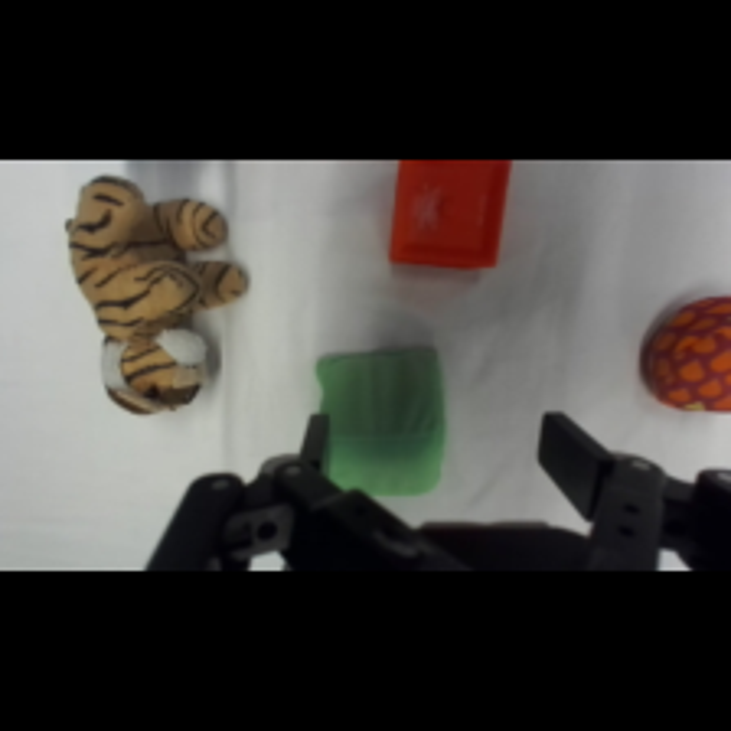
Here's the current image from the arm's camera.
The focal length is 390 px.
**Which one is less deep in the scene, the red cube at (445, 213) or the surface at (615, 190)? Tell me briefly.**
The red cube at (445, 213) is nearer.

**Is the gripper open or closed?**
It is open.

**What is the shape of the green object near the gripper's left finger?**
The green object is roughly square with rounded corners.

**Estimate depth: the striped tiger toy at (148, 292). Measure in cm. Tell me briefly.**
21.1 centimeters.

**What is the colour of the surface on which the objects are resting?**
White.

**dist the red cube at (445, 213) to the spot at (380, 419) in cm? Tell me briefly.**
About 12.0 centimeters apart.

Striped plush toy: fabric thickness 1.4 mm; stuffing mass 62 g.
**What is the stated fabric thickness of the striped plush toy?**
1.4 mm.

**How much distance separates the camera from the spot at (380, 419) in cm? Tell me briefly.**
Depth: 23.7 centimeters.

